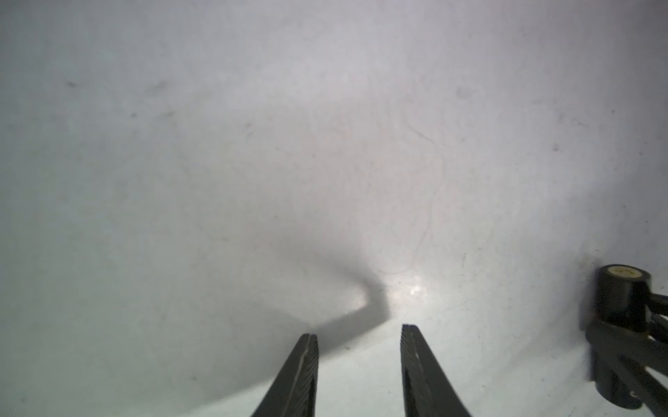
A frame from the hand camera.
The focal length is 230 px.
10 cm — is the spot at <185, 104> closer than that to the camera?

Yes.

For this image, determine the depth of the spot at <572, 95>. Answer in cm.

It's 11.0 cm away.

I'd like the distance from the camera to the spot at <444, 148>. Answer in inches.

The camera is 3.8 in from the spot at <444, 148>.

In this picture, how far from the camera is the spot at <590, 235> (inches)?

Roughly 5.1 in.

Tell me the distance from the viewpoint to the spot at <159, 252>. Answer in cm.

It's roughly 7.6 cm from the lens.

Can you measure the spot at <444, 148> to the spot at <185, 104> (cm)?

Around 9.3 cm.

